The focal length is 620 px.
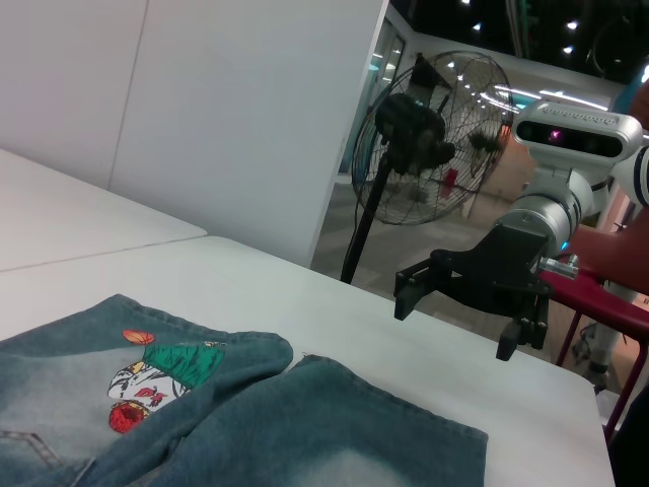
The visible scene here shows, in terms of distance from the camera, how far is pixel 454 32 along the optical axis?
557.4 cm

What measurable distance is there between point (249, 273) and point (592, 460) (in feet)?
1.535

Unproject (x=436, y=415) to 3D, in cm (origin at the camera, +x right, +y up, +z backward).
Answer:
(11.0, -15.6, -57.4)

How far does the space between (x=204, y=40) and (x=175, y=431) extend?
30.60 inches

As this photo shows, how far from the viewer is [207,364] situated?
51.2 centimetres

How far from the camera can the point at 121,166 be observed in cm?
109.2

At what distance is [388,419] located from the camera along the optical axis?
0.526 meters

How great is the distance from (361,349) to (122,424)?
0.329 metres

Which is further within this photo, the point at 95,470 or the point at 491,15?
the point at 491,15

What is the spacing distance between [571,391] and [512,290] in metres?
0.367

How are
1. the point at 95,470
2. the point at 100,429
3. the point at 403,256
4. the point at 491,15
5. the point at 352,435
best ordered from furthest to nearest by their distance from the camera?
the point at 491,15
the point at 403,256
the point at 352,435
the point at 100,429
the point at 95,470

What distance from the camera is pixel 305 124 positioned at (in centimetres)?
99.1

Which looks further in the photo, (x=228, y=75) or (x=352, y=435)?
(x=228, y=75)

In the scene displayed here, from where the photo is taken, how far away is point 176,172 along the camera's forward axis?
1.064 metres

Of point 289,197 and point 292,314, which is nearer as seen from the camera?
point 292,314

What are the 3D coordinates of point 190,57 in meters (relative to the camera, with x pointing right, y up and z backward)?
(-0.211, 0.313, -1.029)

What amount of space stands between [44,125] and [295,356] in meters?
0.763

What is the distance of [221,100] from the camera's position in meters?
1.024

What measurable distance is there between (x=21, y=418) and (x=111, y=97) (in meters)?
0.803

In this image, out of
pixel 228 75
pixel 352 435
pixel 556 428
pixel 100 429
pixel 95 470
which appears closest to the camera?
pixel 95 470

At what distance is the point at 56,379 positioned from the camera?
0.428m

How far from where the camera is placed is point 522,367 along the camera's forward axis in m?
0.778

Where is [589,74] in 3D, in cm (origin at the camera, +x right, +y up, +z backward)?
(239.2, 151.4, -549.0)
